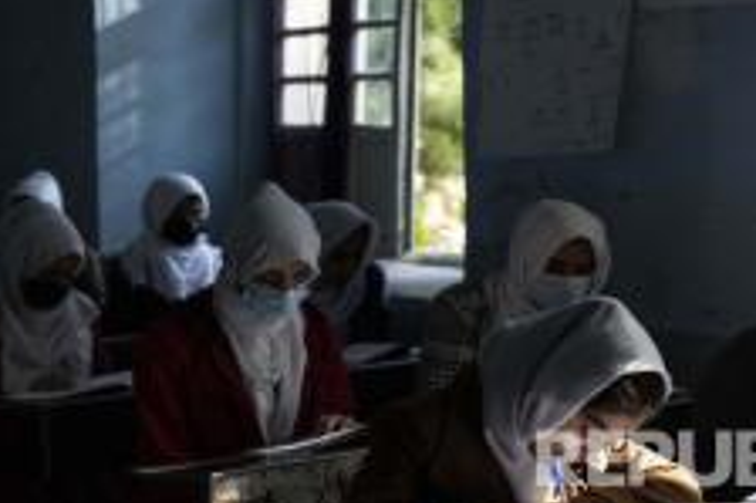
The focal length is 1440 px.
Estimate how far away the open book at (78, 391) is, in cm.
318.3
